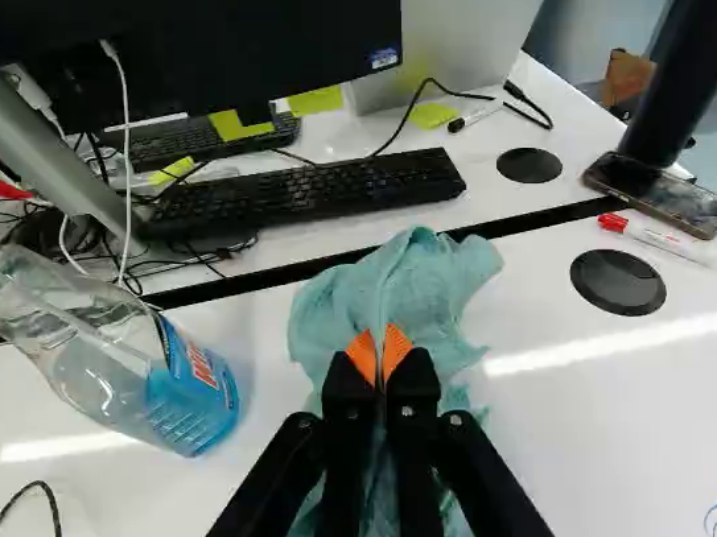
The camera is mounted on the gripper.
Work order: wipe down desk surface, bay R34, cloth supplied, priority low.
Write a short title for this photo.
Robot Gripper at a Cluttered Desk

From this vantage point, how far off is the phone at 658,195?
About 37.0 cm.

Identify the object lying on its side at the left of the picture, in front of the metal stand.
It is a clear plastic bottle with a blue label.

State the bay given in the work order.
R34

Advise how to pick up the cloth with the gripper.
Pinch a raised fold and lift gently.

